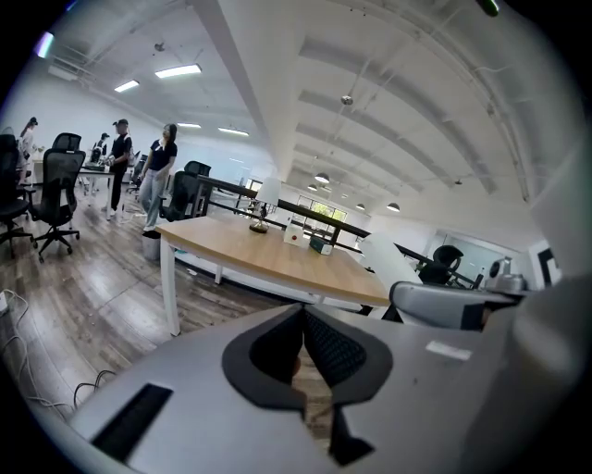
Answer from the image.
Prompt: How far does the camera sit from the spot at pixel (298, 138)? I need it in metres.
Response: Estimated at 4.505 m.

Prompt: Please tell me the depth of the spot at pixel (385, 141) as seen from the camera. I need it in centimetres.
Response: 308.1 cm from the camera.

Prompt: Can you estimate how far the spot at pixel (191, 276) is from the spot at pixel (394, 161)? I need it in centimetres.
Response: approx 570.8 cm

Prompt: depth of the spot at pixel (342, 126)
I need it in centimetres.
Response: The camera is 323.6 cm from the spot at pixel (342, 126).

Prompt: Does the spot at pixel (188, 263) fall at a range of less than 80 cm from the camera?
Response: no

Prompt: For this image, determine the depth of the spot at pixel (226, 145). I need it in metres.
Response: Its depth is about 4.703 m.

